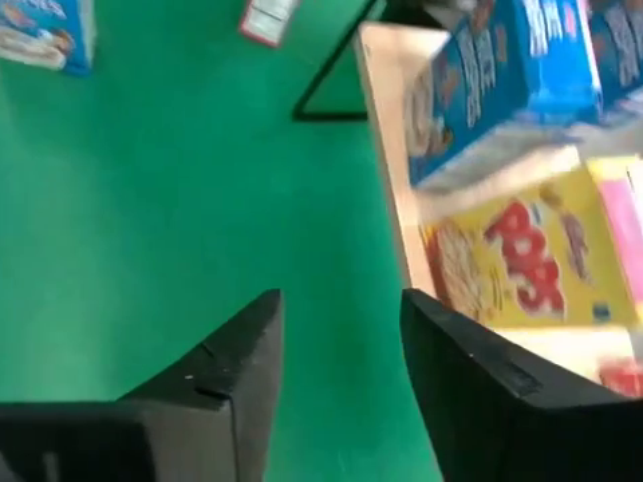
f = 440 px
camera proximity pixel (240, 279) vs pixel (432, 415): pixel (432, 415)
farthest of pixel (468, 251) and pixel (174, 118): pixel (174, 118)
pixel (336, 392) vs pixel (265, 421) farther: pixel (336, 392)
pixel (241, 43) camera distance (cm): 45
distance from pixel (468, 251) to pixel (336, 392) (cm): 21
